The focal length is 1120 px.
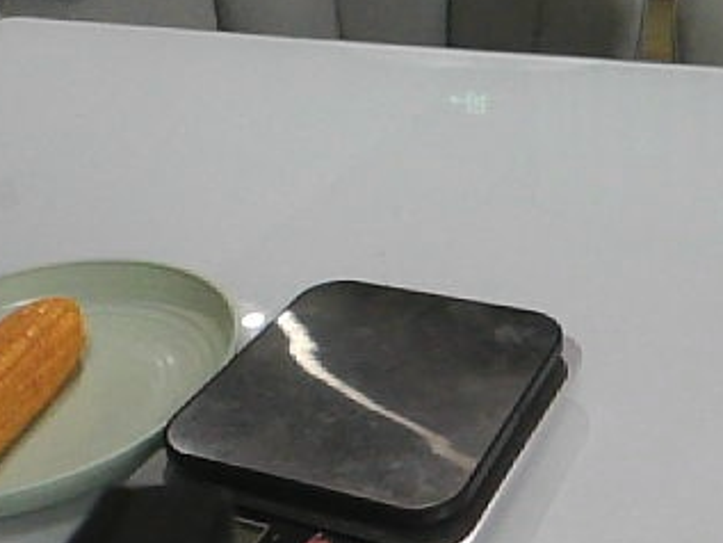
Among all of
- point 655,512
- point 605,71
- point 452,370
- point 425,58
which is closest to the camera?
point 655,512

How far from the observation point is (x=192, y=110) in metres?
0.925

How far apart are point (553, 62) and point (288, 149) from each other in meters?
0.253

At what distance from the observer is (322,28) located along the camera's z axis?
4.307 ft

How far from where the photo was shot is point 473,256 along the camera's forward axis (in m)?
0.655

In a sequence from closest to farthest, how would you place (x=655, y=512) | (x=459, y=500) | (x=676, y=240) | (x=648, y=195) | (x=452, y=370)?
(x=459, y=500), (x=655, y=512), (x=452, y=370), (x=676, y=240), (x=648, y=195)

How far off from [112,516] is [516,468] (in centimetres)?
35.2

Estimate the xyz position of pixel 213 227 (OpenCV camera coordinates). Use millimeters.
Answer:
(-94, -28, 728)

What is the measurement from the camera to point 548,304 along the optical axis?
596 millimetres

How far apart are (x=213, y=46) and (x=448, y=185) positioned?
0.409 meters

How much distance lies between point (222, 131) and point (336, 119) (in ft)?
0.288

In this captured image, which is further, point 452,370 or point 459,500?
point 452,370

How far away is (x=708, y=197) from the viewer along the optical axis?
68.5 centimetres

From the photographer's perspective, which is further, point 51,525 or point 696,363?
point 696,363

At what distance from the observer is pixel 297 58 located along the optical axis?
40.01 inches

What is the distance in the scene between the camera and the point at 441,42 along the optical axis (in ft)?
4.310

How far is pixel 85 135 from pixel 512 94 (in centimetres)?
33.4

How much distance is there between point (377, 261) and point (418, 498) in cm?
26.2

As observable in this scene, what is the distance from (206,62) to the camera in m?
1.029

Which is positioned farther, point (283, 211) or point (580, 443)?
point (283, 211)

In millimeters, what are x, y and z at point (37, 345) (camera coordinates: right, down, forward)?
(-150, 34, 545)

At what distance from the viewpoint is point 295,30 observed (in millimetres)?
1301

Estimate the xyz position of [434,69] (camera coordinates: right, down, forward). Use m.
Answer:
(0.062, -0.171, 0.947)
